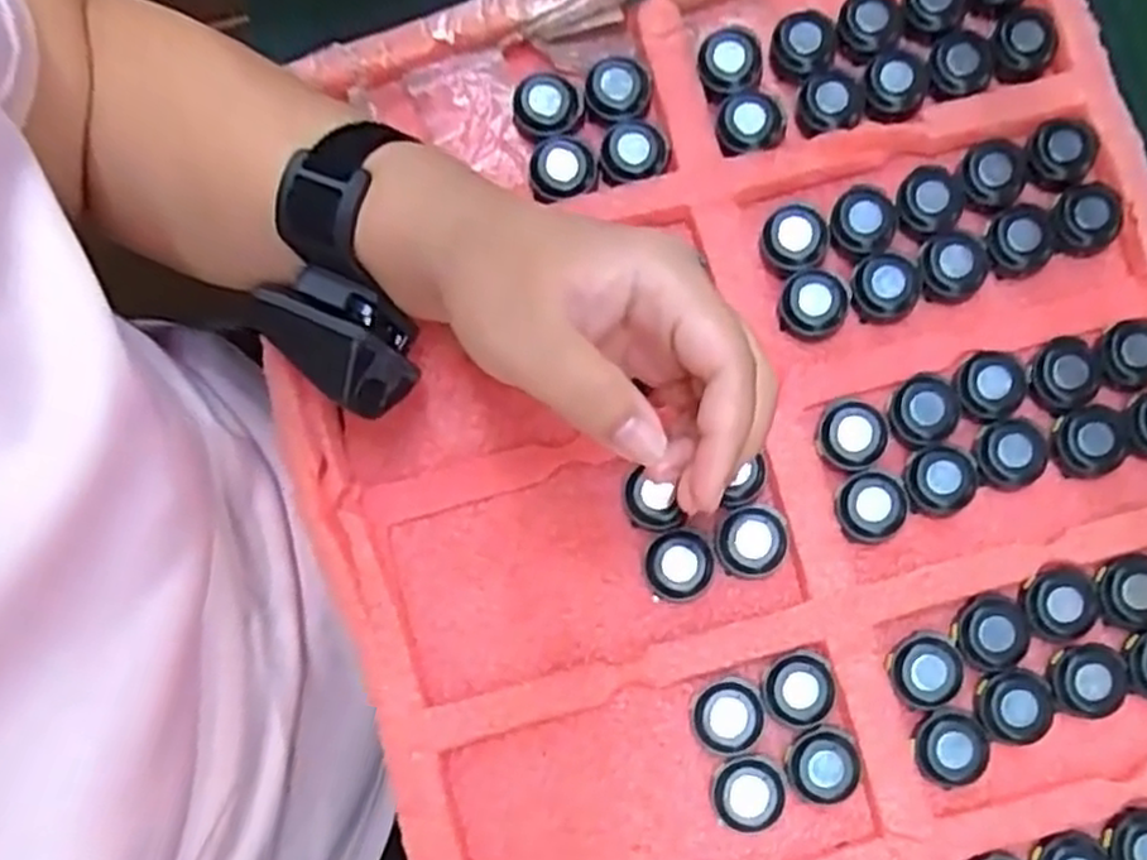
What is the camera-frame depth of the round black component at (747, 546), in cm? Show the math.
Edges: (752, 505), (752, 579)
Actual size across the view: about 3.1 cm
Size in pixels = 579 - 505 = 74 px
Focal length: about 860 px
Distance = focal length * actual size / size in pixels = 860 * 3.1 / 74 = 36.0 cm
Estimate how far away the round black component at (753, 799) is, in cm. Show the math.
Edges: (748, 756), (748, 833)
Actual size across the view: about 3.0 cm
Size in pixels = 833 - 756 = 77 px
Distance = focal length * actual size / size in pixels = 860 * 3.0 / 77 = 33.5 cm
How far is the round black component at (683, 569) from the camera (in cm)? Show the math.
Edges: (680, 527), (680, 602)
Actual size across the view: about 3.1 cm
Size in pixels = 602 - 527 = 75 px
Distance = focal length * actual size / size in pixels = 860 * 3.1 / 75 = 35.5 cm
